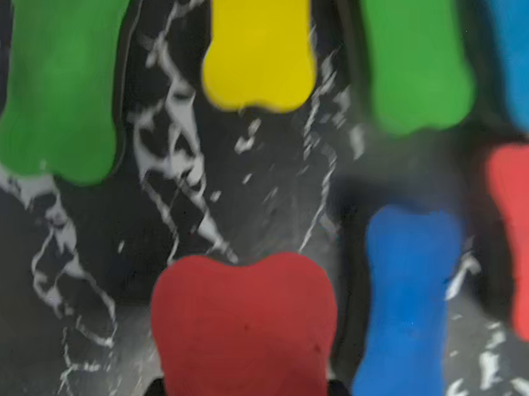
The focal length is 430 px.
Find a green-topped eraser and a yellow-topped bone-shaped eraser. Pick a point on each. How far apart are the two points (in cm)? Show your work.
Green-topped eraser: pixel (57, 129), depth ≈ 13.8 cm
Yellow-topped bone-shaped eraser: pixel (259, 68), depth ≈ 14.8 cm
Gap across the image ≈ 6.8 cm
Depth gap = 14.8 - 13.8 = 1.0 cm
Total distance = √(gap across the image² + depth gap²) = √(6.8² + 1.0²) = 6.9 cm
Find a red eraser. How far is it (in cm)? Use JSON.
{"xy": [246, 324], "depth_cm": 8.7}
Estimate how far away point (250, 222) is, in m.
0.167
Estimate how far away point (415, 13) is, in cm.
15.4
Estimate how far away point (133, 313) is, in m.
0.162
